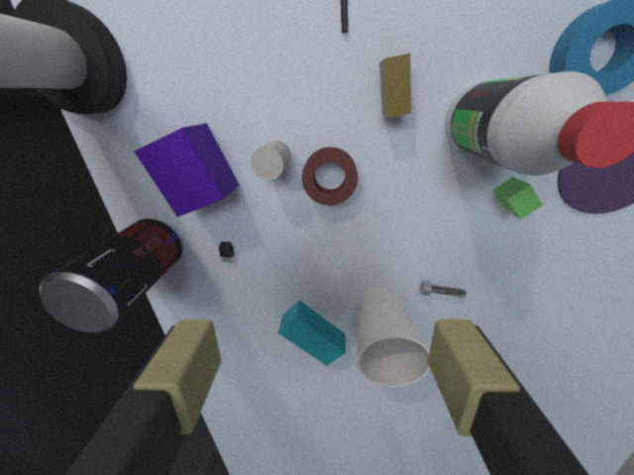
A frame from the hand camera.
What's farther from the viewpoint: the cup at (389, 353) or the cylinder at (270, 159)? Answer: Looking at the cup at (389, 353) and the cylinder at (270, 159), the one further back is the cup.
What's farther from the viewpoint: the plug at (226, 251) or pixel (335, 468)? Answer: Looking at the plug at (226, 251) and pixel (335, 468), the one further back is pixel (335, 468).
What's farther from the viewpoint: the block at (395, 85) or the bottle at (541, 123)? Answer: Looking at the block at (395, 85) and the bottle at (541, 123), the one further back is the block.
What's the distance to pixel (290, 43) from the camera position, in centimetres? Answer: The z-distance from the camera to pixel (290, 43) is 24 centimetres.
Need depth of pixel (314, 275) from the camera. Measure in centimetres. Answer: Pixel (314, 275) appears at a camera distance of 35 centimetres.
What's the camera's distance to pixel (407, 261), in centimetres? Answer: The camera is separated from pixel (407, 261) by 33 centimetres.
